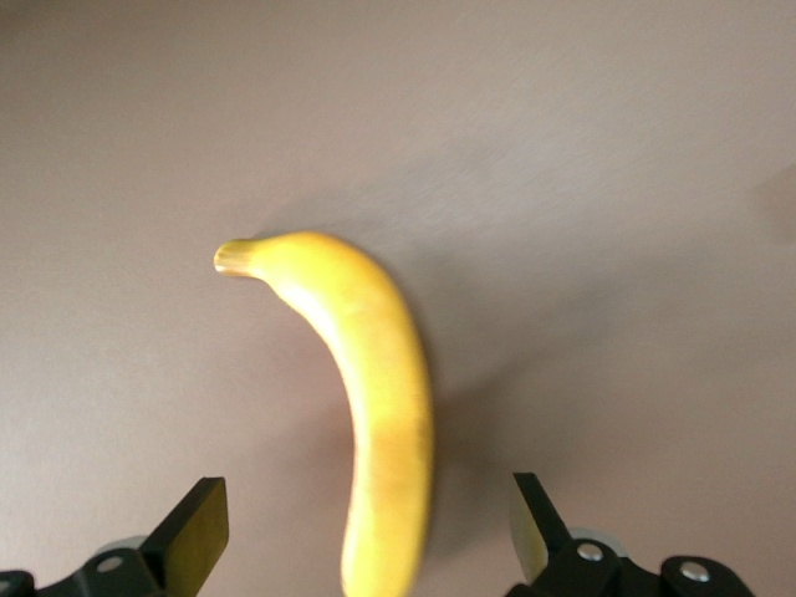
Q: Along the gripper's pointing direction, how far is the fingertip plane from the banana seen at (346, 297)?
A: 0.045m
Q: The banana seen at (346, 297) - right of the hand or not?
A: No
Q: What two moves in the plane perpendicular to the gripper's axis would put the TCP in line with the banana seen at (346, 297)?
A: 0.013m left, then 0.061m up
